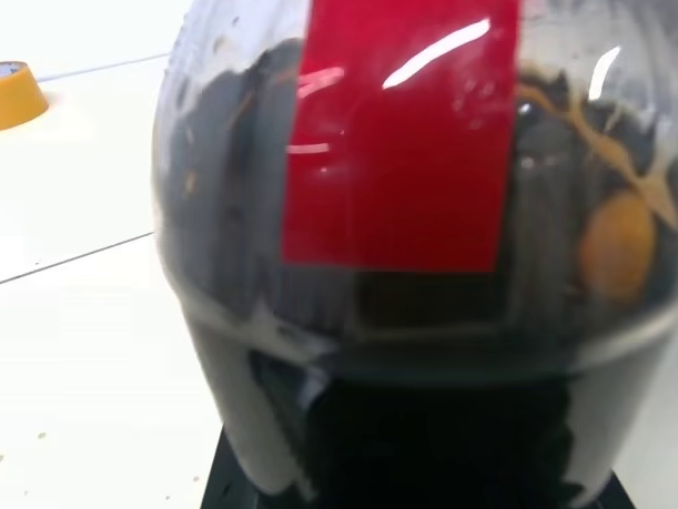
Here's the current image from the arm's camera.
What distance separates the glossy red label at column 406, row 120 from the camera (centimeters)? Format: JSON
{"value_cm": 11.5}
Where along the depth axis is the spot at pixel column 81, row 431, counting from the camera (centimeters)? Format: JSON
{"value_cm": 16.6}
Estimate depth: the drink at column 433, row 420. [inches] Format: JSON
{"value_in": 3.7}
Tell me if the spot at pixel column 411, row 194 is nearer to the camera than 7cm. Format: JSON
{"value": false}
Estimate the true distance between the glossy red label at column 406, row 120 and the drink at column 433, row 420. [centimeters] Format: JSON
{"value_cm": 7.5}
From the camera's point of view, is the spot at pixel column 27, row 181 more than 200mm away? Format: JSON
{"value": true}
